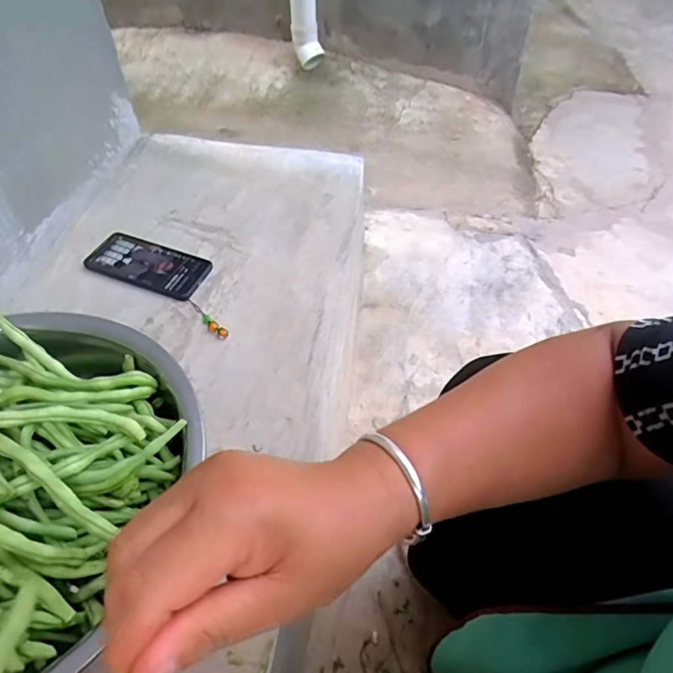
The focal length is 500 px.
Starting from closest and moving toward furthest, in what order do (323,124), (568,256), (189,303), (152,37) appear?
(189,303)
(568,256)
(323,124)
(152,37)

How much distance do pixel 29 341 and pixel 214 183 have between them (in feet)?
1.549

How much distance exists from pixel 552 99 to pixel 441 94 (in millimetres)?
632

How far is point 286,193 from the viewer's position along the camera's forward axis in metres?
0.861

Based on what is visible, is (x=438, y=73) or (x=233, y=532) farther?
(x=438, y=73)

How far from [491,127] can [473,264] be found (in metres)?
0.790

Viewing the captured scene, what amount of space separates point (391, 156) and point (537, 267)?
58.8 cm

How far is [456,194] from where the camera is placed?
1304 millimetres

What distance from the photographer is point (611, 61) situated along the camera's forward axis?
224.3 cm

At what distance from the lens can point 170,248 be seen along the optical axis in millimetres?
734

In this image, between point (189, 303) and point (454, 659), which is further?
point (189, 303)

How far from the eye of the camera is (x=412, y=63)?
1676mm

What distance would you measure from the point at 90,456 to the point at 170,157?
707 millimetres

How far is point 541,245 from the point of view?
4.203 feet

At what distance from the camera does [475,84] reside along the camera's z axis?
69.71 inches

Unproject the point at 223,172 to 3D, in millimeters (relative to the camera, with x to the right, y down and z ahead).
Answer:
(-201, -291, 888)

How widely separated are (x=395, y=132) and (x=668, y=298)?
924 mm

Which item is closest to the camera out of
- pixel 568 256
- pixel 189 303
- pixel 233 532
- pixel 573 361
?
pixel 233 532

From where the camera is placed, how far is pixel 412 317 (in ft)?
3.374

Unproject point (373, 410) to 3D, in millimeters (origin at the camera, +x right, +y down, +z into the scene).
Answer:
(65, 131, 879)

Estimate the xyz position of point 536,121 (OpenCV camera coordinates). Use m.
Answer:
(0.741, -0.799, 1.850)

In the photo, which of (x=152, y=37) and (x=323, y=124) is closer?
(x=323, y=124)

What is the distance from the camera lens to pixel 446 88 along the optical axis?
1702mm
